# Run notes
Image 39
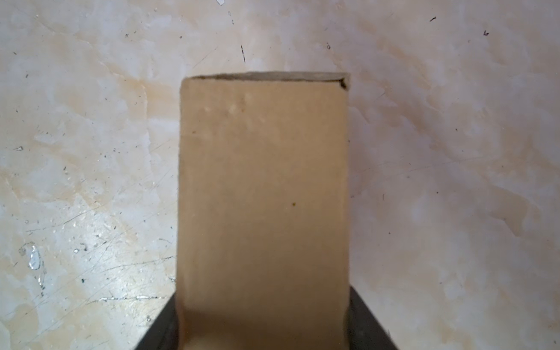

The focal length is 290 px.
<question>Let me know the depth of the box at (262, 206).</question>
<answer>About 8.2 cm</answer>
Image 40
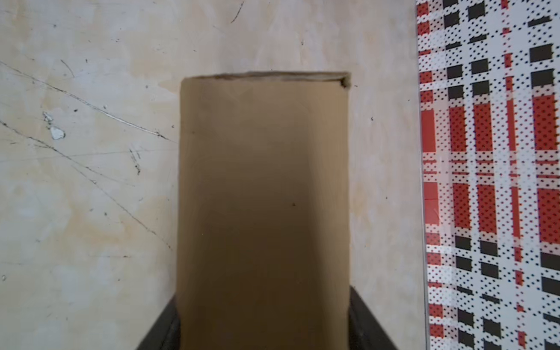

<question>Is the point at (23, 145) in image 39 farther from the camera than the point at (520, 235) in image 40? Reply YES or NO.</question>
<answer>NO</answer>
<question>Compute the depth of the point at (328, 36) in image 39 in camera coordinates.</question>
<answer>About 24.1 cm</answer>
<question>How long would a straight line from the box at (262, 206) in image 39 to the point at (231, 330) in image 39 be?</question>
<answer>About 3.3 cm</answer>
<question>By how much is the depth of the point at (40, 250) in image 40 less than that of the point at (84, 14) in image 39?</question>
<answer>7.0 cm</answer>
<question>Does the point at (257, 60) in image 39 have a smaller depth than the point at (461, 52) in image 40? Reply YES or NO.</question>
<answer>YES</answer>
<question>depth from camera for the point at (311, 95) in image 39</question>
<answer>About 8.3 cm</answer>
